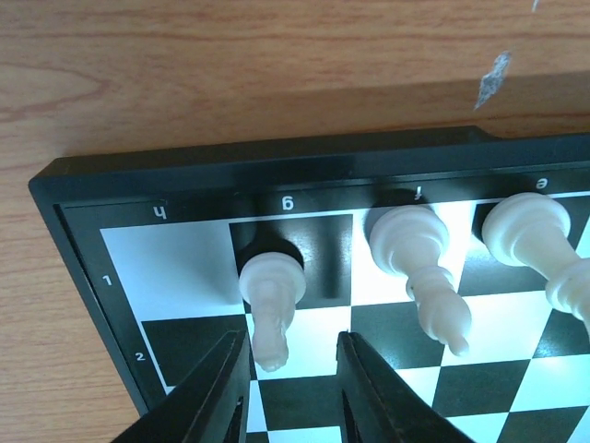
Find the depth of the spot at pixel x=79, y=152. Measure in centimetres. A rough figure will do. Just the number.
10
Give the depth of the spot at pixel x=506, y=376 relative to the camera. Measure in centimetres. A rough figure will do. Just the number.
13
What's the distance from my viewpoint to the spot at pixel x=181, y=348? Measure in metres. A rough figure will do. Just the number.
0.11
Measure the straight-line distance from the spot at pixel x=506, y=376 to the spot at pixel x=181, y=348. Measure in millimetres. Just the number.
114
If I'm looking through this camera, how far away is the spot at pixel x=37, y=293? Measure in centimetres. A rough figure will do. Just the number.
12
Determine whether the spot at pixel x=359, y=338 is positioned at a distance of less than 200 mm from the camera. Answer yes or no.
Yes
